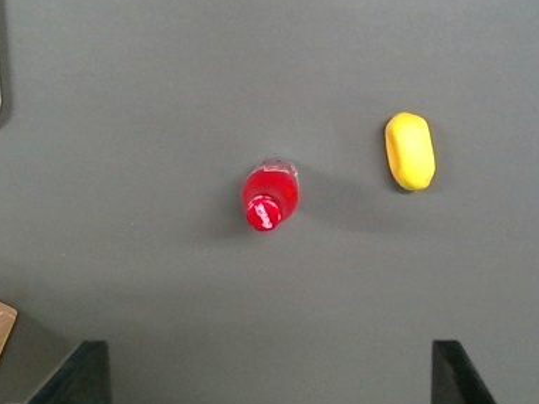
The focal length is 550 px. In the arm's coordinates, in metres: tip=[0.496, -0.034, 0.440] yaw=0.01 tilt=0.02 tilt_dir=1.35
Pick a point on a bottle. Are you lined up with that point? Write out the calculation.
Bottle: pixel (271, 184)
Spot straight below the gripper: (288, 180)
Gap right in the image ≈ -0.014 m
Gap up in the image ≈ 0.000 m
Image right, in the arm's axes = (cos(yaw), sin(yaw)) = (cos(0.01), sin(0.01)) = (1.000, 0.010)
Image up, in the arm's axes = (-sin(yaw), cos(yaw)) = (-0.010, 1.000)
Move = gap right · image right + gap up · image up = -0.014 · (1.000, 0.010) + 0.000 · (-0.010, 1.000) = (-0.014, 0.000) m
Goal = tip + move = (0.496, -0.034) + (-0.014, 0.000) = (0.482, -0.034) m
Distance to move = √((-0.014)² + 0.000²) = 0.014 m
Lined up (within 0.02 m)? 0.014 < 0.02, so yes
